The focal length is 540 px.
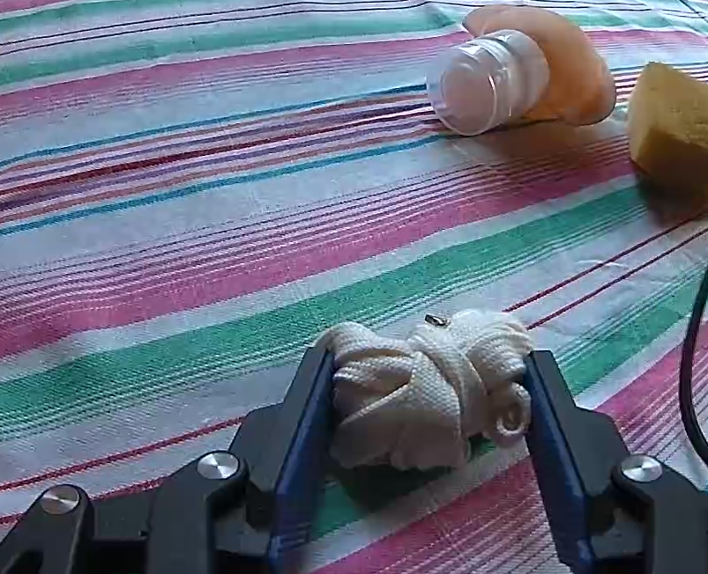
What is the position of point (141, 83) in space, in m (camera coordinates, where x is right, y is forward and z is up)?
(-0.081, 0.180, 0.073)

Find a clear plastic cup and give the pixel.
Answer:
(483, 83)

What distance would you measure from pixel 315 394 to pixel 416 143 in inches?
4.61

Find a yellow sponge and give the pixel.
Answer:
(690, 136)

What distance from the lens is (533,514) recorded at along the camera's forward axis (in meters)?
0.115

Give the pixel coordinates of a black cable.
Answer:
(691, 337)

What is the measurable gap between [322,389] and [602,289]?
0.344 ft

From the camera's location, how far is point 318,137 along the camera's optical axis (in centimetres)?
18.1

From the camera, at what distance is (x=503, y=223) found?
0.172m

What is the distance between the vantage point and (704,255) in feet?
0.596

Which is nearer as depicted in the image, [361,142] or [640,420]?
[640,420]

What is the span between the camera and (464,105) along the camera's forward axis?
0.187 metres

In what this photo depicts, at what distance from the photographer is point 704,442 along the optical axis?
129mm

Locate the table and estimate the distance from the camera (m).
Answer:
(86, 100), 0.170 m

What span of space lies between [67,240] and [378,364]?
0.305 feet

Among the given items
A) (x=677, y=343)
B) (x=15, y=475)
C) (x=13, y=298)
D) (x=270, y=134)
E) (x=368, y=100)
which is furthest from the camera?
(x=368, y=100)

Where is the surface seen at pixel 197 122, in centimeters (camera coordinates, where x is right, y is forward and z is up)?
(-5.5, 17.4, 5.4)

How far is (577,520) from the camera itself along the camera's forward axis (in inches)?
2.81

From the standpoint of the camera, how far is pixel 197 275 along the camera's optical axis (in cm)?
14.0

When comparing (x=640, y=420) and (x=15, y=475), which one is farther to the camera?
(x=640, y=420)

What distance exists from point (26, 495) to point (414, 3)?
27.5 cm
